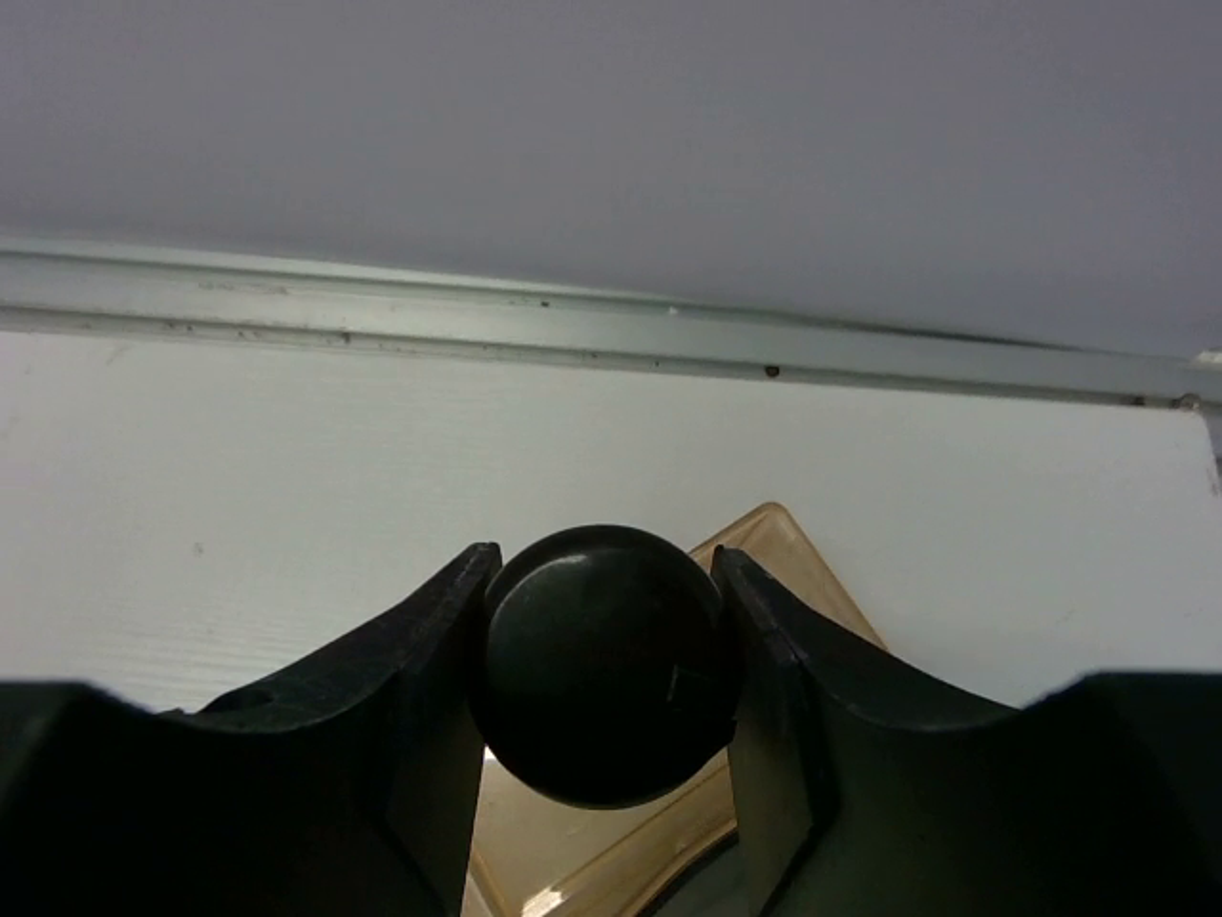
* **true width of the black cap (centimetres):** 3.7
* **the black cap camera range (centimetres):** 10.1
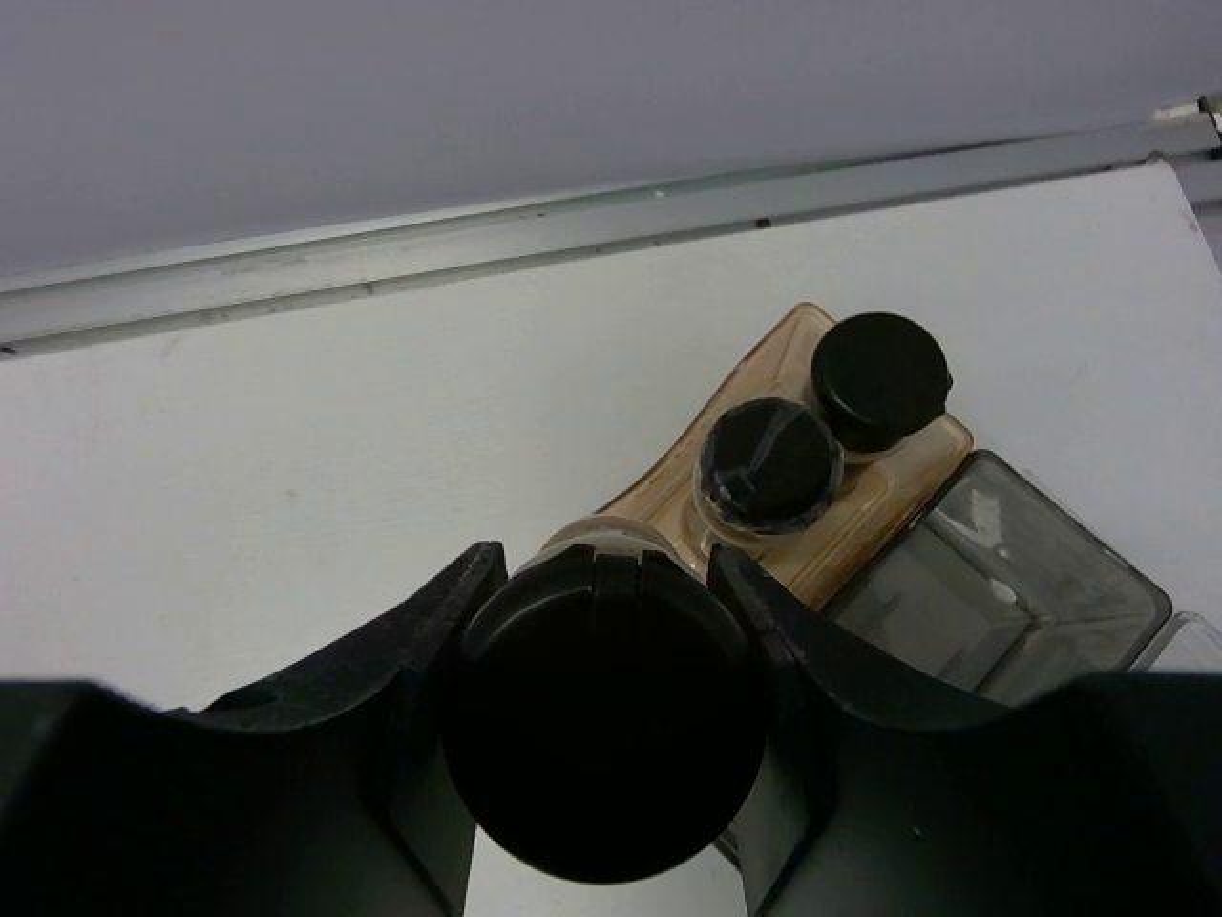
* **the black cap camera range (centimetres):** 9.3
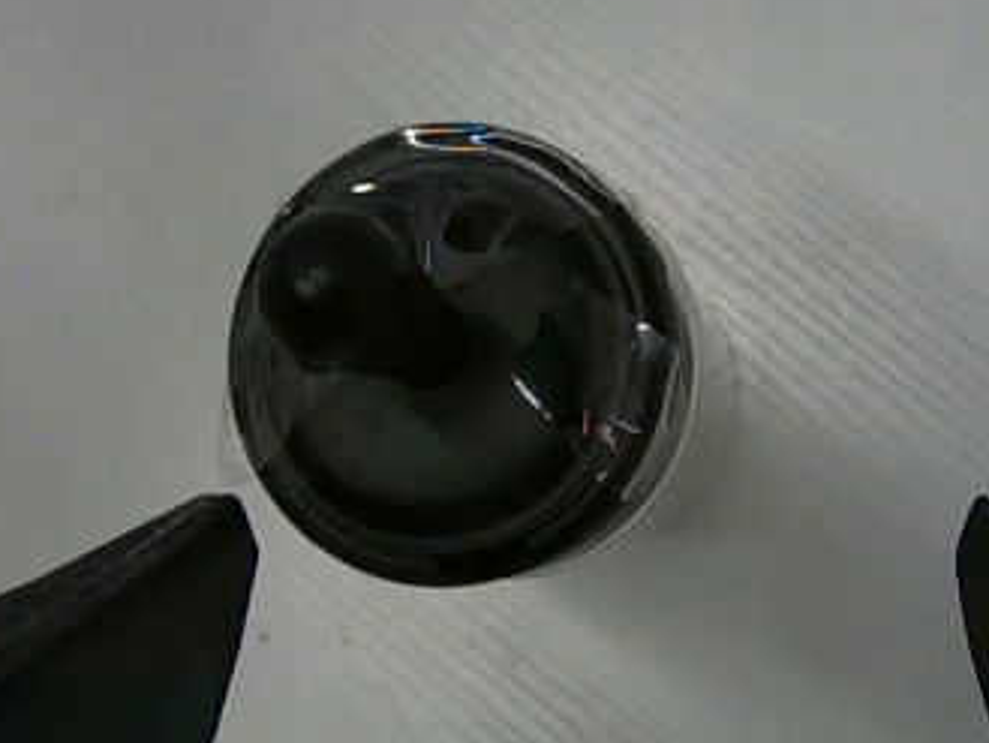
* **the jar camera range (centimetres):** 14.5
